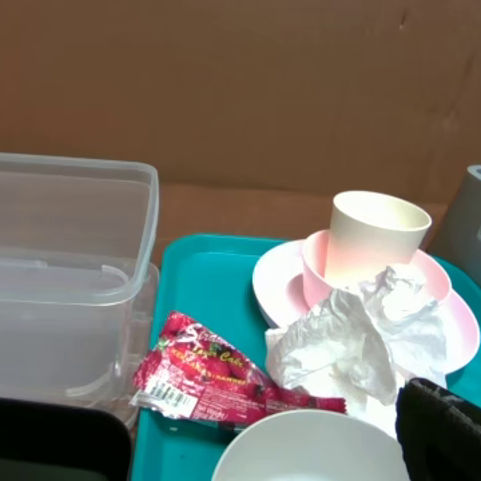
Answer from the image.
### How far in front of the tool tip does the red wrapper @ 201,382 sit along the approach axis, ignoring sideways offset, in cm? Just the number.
14.2

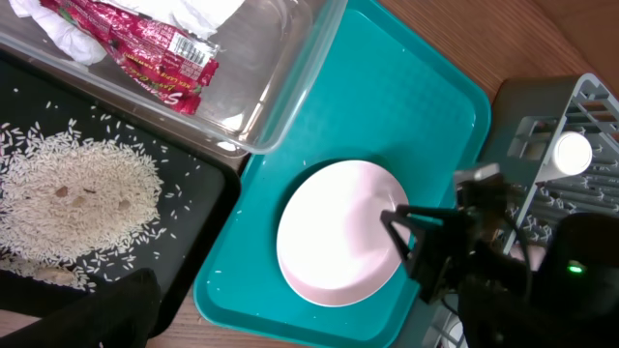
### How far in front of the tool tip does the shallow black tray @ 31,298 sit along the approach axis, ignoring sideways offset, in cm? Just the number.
13.6

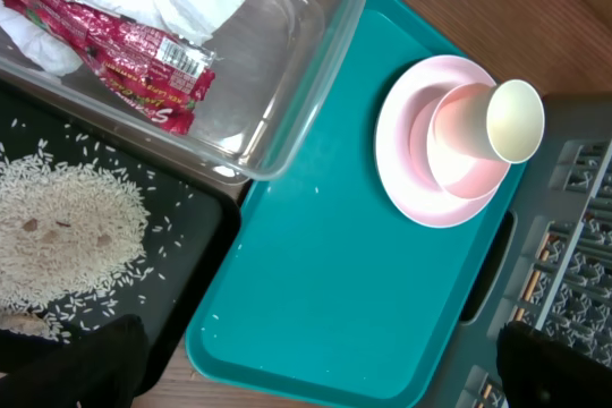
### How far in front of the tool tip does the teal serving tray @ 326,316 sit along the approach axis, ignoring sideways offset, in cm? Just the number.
23.5

